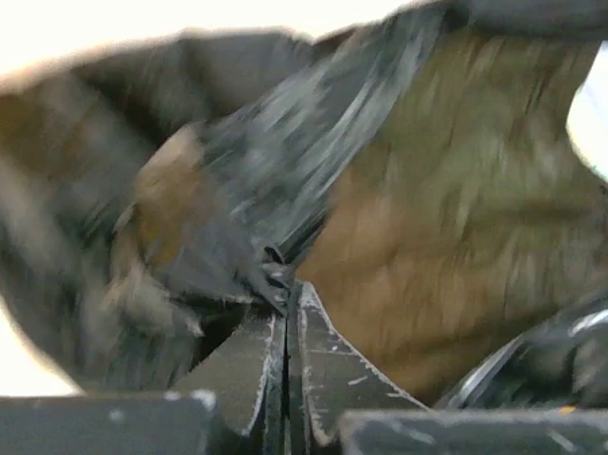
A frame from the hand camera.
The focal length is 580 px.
How much distance separates the camera from the surface at x=113, y=408? 3.4 centimeters
Next: depth of the surface at x=564, y=393 minus depth of the surface at x=49, y=47. 8.3 centimeters
Seen from the camera, which is farther off, the surface at x=161, y=22 or the surface at x=15, y=447? The surface at x=161, y=22
Work out how far the surface at x=599, y=439 is from the camera's viewpoint. 3.3 centimeters
how far away is the surface at x=564, y=393 from the surface at x=113, y=408 53.5 centimeters
Compute the depth of the surface at x=564, y=419 in camera coordinates. 3.4 centimeters
Checking: how far is the surface at x=161, y=22 from the surface at x=564, y=419? 48.2 centimeters
